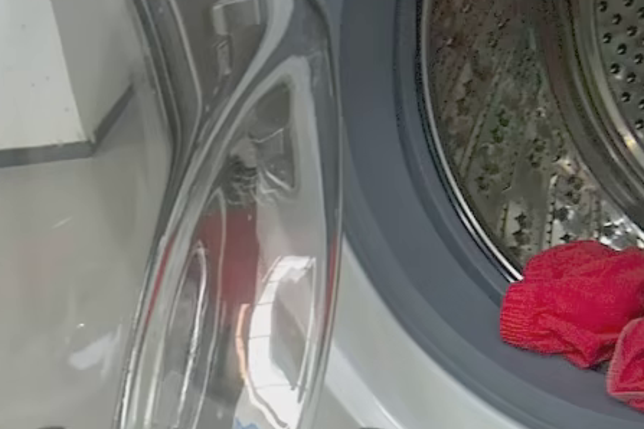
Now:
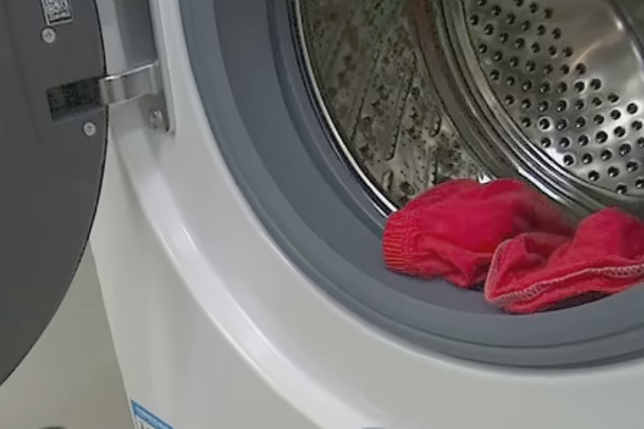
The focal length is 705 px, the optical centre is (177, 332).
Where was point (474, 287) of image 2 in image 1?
[595, 368]
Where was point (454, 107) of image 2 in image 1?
[579, 131]
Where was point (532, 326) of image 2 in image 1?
out of view
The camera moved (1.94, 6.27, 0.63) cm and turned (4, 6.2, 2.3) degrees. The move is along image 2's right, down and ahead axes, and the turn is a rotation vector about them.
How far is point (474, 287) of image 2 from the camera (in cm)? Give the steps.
Same point in image 1: (595, 368)
Lens distortion: small
Corrected for the turn = (595, 368) rotated by (-4, -6.2, -2.3) degrees = (502, 400)
Disparity in y = 400 - 287 = 113 px
Pixels from centre = 400 - 332 = 68 px
Depth = (focal length · move down - pixels from centre · move ahead) / disparity = (705 · 6.27 - 68 · 0.63) / 113 = (4420.35 - 42.84) / 113 = 4377.51 / 113 = 38.7 cm
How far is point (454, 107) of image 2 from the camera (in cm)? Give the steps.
Same point in image 1: (579, 131)
Lens distortion: too large to triangulate
Estimated depth ≈ 64.8 cm
